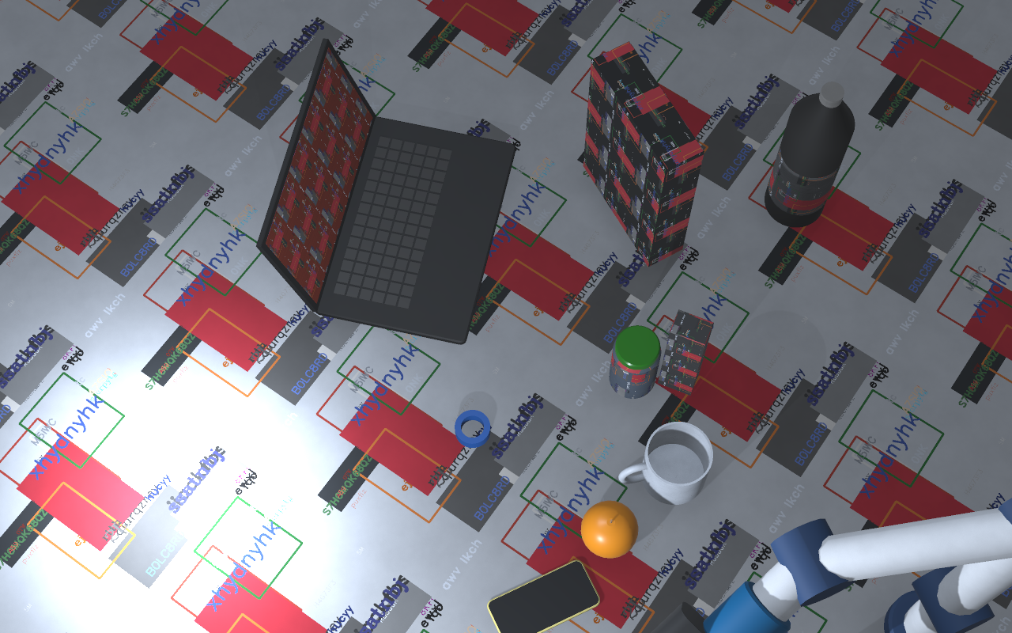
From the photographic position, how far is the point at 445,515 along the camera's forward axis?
83.98 inches

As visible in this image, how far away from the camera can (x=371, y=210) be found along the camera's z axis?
2.299m

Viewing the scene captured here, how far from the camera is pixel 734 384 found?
2.203 meters

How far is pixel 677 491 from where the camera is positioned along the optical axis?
2.078m

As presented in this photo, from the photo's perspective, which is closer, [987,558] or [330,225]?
[987,558]

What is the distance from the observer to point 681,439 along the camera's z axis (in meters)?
2.144

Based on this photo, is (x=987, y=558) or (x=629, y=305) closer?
(x=987, y=558)

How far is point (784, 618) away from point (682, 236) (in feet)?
2.143

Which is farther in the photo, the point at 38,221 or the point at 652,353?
the point at 38,221

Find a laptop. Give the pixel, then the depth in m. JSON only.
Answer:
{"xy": [383, 212], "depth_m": 2.299}

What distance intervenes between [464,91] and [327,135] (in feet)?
0.894

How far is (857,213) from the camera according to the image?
2305 mm

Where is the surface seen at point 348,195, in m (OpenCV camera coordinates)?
(-0.232, -0.178, 2.296)

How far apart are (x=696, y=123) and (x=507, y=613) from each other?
2.621 ft

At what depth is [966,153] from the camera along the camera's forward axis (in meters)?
2.342

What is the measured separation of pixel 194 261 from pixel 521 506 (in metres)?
0.602

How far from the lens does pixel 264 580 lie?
2.101 meters

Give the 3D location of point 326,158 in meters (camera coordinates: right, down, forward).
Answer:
(-0.254, -0.224, 2.220)
